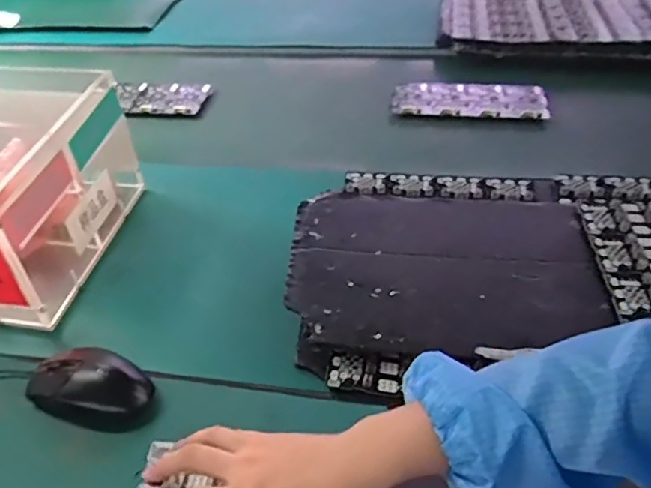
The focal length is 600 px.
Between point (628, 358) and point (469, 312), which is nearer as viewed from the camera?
point (628, 358)

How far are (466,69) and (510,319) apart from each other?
0.623 meters

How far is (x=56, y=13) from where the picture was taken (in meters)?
1.341

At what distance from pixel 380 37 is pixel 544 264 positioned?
637 millimetres

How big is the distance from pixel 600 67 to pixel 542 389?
0.785 metres

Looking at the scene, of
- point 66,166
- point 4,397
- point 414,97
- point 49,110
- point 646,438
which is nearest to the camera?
point 646,438

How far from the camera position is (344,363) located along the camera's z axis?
0.554 meters

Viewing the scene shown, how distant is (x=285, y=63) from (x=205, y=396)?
697mm

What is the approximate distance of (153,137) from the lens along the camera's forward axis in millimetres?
933

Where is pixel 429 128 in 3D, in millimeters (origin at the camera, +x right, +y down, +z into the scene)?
(153, -170, 909)

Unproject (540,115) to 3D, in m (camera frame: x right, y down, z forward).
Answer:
(0.300, -0.180, 0.872)

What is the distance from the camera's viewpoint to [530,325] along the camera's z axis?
0.565 metres

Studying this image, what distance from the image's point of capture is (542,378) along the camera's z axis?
14.89 inches

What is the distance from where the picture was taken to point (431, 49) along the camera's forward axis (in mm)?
1065

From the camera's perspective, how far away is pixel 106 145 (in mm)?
689

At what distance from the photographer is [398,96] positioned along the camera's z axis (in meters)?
0.952

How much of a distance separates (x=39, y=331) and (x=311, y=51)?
67.0 cm

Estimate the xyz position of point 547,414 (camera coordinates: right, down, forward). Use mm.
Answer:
(132, 102, 369)

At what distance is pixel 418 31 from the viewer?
1.074m

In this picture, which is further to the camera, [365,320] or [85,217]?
[85,217]

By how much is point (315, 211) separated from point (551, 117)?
414 millimetres

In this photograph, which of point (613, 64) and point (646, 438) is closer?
point (646, 438)

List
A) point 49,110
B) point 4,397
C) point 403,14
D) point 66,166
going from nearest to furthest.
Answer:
point 4,397 < point 66,166 < point 49,110 < point 403,14
